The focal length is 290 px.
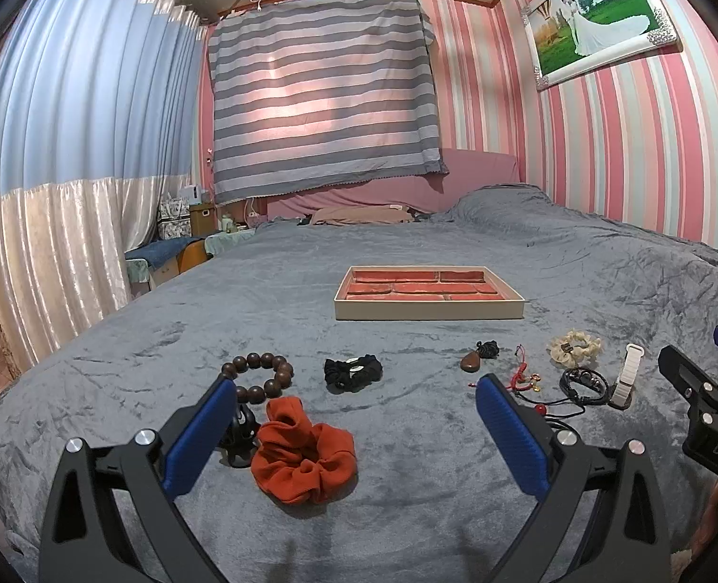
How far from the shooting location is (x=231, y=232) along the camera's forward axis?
81.60 inches

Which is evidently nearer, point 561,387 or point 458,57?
point 561,387

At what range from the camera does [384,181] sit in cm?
201.7

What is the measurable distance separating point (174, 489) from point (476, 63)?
281.6 centimetres

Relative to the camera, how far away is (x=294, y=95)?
5.887ft

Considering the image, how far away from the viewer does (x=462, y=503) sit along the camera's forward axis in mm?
161

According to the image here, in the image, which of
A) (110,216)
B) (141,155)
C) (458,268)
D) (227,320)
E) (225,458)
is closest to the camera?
(225,458)

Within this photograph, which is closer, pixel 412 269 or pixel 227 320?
pixel 227 320

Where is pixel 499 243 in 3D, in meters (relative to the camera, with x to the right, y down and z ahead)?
(0.586, -0.198, 1.114)

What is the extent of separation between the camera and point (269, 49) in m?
1.633

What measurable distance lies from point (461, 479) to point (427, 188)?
2.096 m

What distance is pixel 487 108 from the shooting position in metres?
1.911

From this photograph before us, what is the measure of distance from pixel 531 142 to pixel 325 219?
5.508 ft

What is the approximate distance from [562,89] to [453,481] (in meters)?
2.145

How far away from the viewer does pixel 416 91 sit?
1754mm

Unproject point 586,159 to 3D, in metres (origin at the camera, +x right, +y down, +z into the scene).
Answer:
(1.333, -0.769, 1.194)

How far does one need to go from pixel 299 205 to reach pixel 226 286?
1.524 metres

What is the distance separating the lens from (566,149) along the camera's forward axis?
4.433ft

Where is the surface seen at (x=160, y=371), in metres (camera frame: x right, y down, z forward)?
(-0.274, 0.111, 0.327)

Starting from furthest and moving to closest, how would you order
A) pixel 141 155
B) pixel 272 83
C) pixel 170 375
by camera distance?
pixel 272 83 > pixel 141 155 > pixel 170 375

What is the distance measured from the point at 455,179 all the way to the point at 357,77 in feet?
3.520

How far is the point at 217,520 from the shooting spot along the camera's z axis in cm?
14.6

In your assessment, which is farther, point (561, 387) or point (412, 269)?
point (412, 269)
